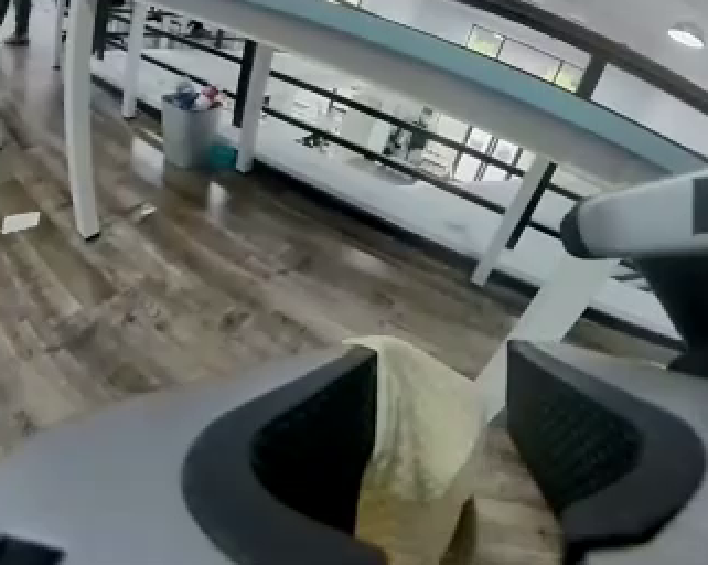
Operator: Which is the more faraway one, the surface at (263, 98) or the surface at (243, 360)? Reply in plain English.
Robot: It would be the surface at (263, 98).
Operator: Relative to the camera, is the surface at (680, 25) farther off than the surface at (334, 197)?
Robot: Yes
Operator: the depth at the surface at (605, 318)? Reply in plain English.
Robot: Roughly 1.17 m from the viewpoint.
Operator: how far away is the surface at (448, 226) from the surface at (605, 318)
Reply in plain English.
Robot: It comes to 0.79 m.
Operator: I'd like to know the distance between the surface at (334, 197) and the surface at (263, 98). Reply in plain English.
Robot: Looks like 0.51 m.
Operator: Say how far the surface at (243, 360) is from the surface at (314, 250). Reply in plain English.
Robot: Around 0.48 m.
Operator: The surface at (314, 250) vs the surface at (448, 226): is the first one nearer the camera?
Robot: Yes
